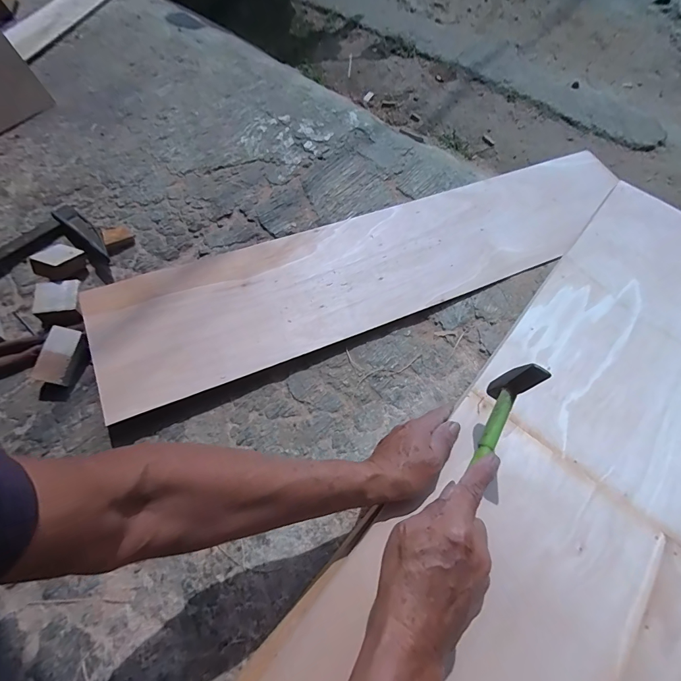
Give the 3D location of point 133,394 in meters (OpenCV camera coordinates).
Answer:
(-0.285, 0.074, 0.515)

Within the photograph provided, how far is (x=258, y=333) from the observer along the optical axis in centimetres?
58.8

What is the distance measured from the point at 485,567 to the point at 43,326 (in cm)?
67.1

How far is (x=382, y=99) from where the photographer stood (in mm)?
1095

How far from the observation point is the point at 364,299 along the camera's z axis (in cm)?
62.8

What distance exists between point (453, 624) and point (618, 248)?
1.980 ft

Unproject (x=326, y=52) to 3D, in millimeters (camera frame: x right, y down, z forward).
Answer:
(-46, -930, 1206)

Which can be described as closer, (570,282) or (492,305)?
(570,282)

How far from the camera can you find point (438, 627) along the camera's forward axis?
26.2cm

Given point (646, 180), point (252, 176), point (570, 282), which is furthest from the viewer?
point (646, 180)

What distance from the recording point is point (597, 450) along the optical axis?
446 mm

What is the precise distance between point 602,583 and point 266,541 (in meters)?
0.373

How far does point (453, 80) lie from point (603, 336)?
1.006m

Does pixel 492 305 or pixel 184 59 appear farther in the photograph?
pixel 184 59

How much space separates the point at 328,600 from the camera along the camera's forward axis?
0.367 meters

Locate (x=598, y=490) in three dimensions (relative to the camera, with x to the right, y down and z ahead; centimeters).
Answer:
(29.4, 17.1, 42.5)

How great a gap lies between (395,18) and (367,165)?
2.871 feet

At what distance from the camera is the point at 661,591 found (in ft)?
1.261

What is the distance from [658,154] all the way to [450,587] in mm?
1306

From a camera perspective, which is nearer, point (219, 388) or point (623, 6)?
point (219, 388)

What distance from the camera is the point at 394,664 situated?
242 millimetres

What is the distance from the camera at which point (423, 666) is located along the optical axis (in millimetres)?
250

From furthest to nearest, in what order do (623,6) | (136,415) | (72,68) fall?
(623,6)
(72,68)
(136,415)
